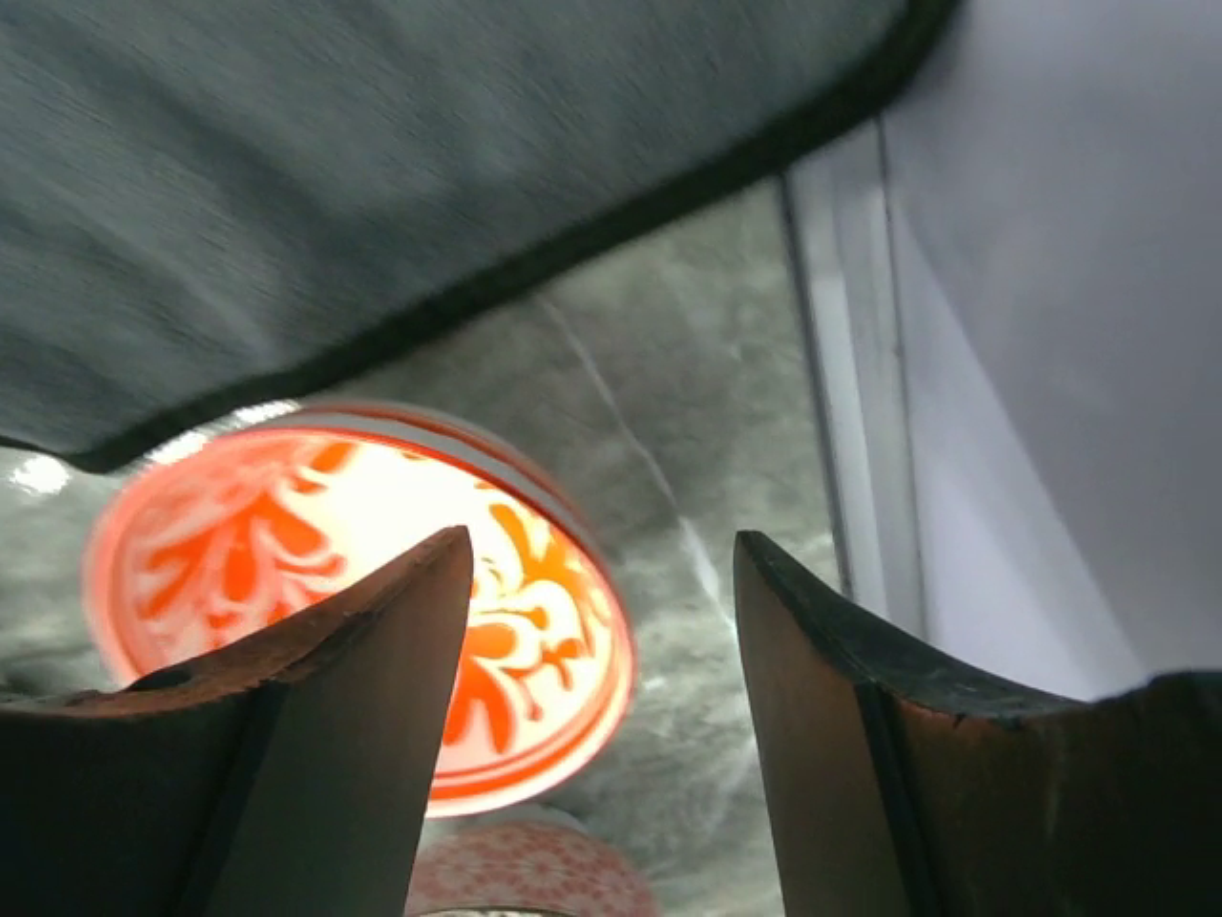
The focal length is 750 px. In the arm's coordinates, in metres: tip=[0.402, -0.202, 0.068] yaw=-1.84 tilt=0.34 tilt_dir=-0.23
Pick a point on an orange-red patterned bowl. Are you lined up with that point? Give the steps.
Orange-red patterned bowl: at (226, 539)
Where the gripper would land: (599, 545)
Gap right in the image ≈ -0.092 m
Gap up in the image ≈ -0.017 m
Image right, in the arm's axes = (cos(yaw), sin(yaw)) = (cos(-1.84), sin(-1.84)) = (-0.266, -0.964)
Image up, in the arm's axes = (-sin(yaw), cos(yaw)) = (0.964, -0.266)
Move = gap right * image right + gap up * image up = -0.092 * (-0.266, -0.964) + (-0.017) * (0.964, -0.266) = (0.008, 0.093) m
Target = tip + move = (0.402, -0.202) + (0.008, 0.093) = (0.410, -0.109) m
Length of the move = sqrt(0.008^2 + 0.093^2) = 0.093 m
Lined up (within 0.02 m)? 0.093 >= 0.02, so no
